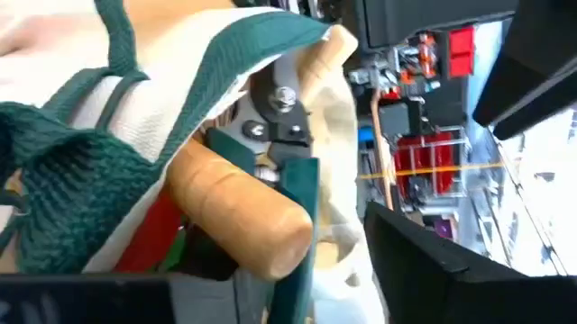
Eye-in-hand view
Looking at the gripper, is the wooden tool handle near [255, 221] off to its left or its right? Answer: Looks like left.
